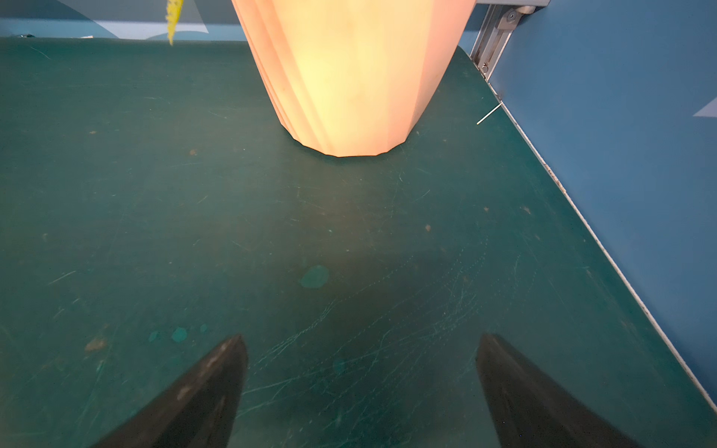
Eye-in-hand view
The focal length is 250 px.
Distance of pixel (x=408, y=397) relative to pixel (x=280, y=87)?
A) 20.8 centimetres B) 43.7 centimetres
A

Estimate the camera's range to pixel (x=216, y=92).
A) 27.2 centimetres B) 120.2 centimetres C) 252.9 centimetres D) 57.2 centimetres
A

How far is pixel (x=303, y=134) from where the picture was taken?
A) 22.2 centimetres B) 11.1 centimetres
A

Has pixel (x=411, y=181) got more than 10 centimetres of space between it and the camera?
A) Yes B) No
A

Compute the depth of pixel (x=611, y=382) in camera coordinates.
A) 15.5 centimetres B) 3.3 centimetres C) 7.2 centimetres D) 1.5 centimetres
A

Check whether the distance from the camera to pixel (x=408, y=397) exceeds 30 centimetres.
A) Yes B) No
B

